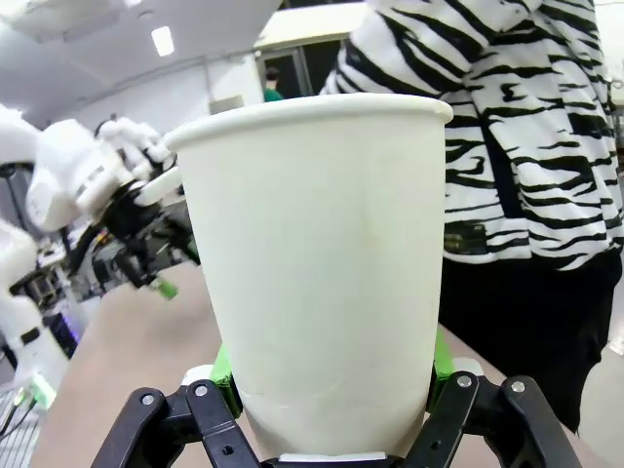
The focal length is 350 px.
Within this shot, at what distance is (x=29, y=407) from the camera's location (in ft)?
1.852

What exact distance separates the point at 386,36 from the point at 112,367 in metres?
0.614

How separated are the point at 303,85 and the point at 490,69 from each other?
637.3cm

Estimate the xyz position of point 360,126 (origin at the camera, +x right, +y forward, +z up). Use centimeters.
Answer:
(0.9, 6.5, 2.2)

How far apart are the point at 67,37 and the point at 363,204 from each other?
401.2cm

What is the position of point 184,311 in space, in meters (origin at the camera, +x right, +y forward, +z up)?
(-0.244, 0.639, -0.134)

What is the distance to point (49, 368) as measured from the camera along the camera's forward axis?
0.627 metres

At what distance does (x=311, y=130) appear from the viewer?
0.065 meters

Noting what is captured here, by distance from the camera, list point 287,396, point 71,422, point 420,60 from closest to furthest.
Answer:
1. point 287,396
2. point 420,60
3. point 71,422

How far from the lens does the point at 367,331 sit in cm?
8.0

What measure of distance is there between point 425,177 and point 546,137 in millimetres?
318

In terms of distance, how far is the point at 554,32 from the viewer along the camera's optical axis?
0.255m

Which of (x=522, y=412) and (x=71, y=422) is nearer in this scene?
(x=522, y=412)

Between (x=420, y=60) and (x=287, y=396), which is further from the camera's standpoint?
(x=420, y=60)

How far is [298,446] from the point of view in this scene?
9.4 centimetres

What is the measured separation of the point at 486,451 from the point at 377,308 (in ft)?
0.885

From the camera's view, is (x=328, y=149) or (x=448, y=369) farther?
(x=448, y=369)

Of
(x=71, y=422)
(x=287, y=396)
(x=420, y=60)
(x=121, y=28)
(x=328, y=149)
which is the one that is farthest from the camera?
(x=121, y=28)

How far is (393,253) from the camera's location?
7.6cm

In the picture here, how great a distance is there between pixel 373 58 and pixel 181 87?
6428 mm

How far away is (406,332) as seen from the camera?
0.277 ft

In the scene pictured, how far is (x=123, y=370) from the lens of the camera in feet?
1.607

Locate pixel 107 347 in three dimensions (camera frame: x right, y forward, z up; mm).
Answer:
(-386, 570, -200)
